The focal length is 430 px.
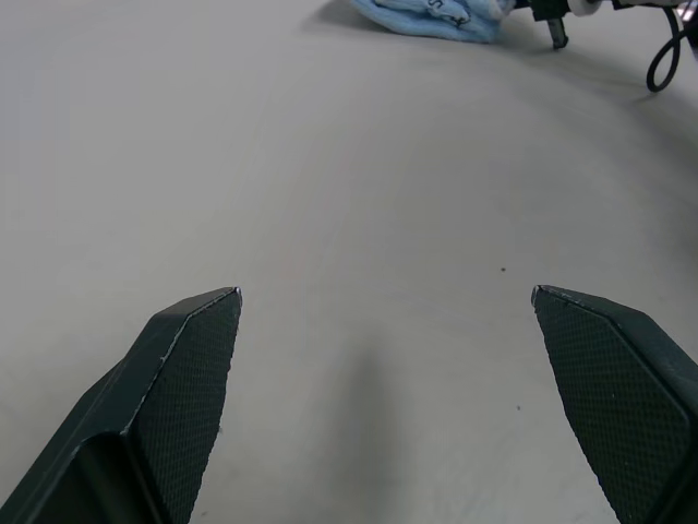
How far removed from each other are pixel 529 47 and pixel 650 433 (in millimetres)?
424

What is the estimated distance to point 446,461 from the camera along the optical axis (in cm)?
14.3

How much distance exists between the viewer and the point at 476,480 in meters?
0.14

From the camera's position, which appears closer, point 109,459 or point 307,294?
point 109,459

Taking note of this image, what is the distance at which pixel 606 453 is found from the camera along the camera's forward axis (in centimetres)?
7.3

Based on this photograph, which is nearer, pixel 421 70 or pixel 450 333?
pixel 450 333

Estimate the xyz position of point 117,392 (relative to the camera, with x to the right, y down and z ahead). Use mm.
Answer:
(-33, 18, 60)

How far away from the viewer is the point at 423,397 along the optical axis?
159 mm

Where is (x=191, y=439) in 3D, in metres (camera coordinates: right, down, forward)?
(-0.027, 0.030, 0.073)

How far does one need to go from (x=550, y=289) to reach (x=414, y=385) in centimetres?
8.1

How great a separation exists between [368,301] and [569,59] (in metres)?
0.34

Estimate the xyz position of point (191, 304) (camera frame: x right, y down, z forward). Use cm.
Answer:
(-3.1, 0.8, 8.4)

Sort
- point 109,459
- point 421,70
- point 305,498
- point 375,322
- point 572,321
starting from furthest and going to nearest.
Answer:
point 421,70
point 375,322
point 305,498
point 572,321
point 109,459

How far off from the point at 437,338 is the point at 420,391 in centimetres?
2.5

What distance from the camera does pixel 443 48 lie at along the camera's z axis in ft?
1.25

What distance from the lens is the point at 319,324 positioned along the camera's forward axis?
17.6cm

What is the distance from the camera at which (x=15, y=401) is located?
0.454 feet

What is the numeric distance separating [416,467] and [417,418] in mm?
17

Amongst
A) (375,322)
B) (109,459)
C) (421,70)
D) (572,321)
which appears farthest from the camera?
(421,70)

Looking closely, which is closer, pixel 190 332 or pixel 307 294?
pixel 190 332

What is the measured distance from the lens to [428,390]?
0.529 feet

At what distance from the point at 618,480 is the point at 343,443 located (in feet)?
0.30

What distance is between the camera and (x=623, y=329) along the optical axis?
0.07 meters
